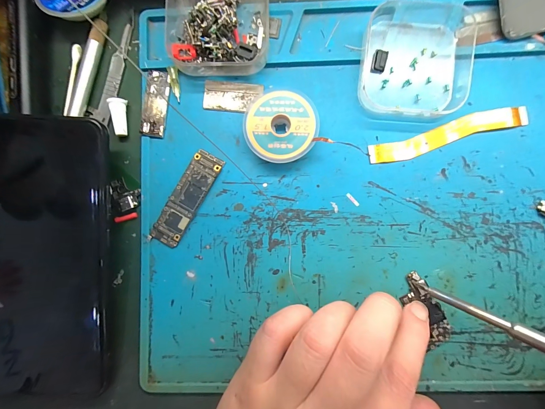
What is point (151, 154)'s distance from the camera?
0.544ft

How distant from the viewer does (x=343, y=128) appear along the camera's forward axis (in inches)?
6.51

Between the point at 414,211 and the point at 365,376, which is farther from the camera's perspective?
the point at 414,211

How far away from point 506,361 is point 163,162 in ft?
0.809

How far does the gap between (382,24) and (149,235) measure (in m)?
0.202

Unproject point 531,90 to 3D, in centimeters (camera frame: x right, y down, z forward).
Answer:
(16.6, -7.3, 16.3)

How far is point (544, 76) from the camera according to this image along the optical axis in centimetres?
16.3

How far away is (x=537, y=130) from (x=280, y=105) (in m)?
0.164

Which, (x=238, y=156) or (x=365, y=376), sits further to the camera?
(x=238, y=156)

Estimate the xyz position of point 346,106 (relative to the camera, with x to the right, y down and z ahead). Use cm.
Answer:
(4.8, -6.4, 16.6)

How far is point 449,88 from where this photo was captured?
0.529 feet

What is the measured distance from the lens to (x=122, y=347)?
162 mm

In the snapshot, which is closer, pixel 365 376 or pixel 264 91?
pixel 365 376

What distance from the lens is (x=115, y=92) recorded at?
16.9 cm

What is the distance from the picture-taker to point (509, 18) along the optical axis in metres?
0.161

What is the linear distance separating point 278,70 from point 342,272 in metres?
0.139

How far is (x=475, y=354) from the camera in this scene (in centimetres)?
15.6

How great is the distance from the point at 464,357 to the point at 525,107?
0.161m

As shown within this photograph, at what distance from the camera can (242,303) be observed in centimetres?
16.2

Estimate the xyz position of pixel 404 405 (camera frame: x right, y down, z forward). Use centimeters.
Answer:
(6.1, 9.4, 11.8)

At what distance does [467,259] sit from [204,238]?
0.550 feet
